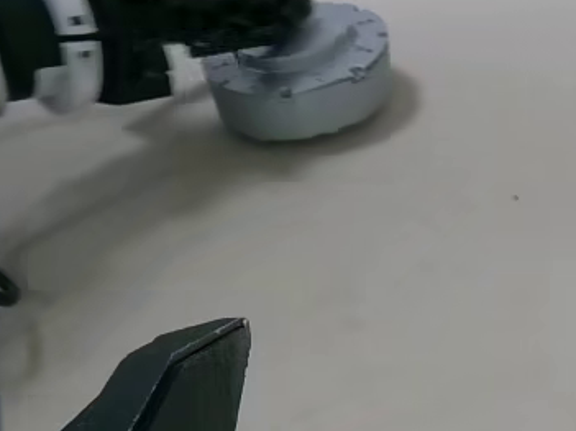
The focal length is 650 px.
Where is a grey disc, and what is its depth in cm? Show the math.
Position in the image: (299, 72)
Edges: (224, 120), (387, 36)
Size in pixels = sqrt((387 - 224)^2 + (120 - 36)^2) = 183 px
Real size ≈ 9.0 cm
Depth = focal length * real size / size in pixels = 650 * 9.0 / 183 = 32.0 cm
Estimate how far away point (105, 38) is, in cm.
26.1
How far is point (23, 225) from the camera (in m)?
0.314
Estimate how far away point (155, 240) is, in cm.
29.9
